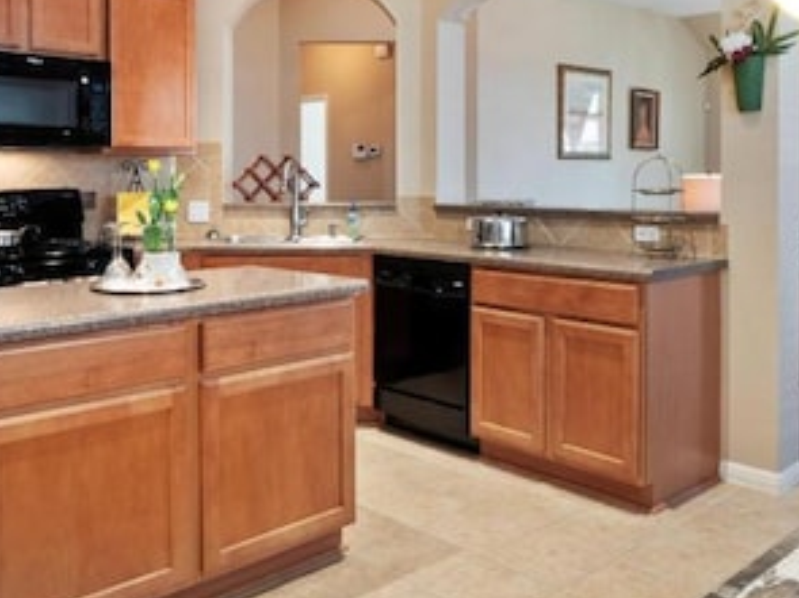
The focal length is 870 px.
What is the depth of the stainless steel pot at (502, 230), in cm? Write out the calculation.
Opposite edges: (470, 232), (528, 232)
True size: about 28.6 cm
Size in the image = 528 - 470 = 58 px
Distance from the camera = focal length * true size / size in the image = 870 * 28.6 / 58 = 429.0 cm
